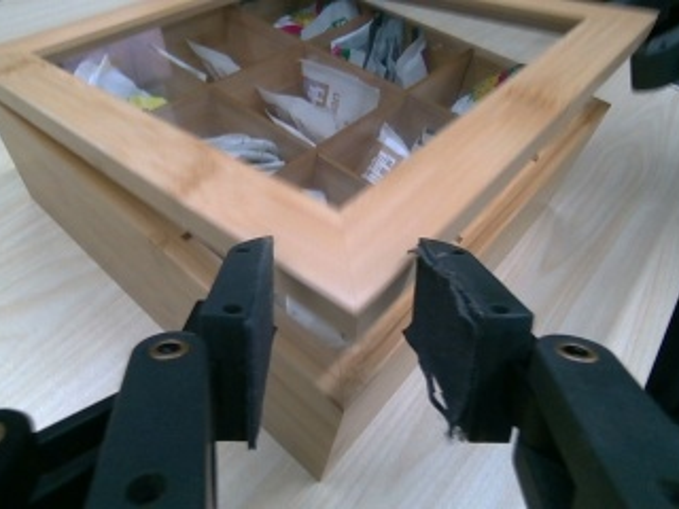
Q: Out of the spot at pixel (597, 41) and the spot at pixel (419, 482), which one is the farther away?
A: spot at pixel (597, 41)
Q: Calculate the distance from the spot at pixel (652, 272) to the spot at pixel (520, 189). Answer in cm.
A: 13.9
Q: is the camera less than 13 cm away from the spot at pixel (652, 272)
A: No
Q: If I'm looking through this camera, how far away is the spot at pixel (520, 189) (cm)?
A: 19.7
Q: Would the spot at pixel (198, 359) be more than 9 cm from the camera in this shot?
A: No
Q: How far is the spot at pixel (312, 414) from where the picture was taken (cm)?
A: 14.5
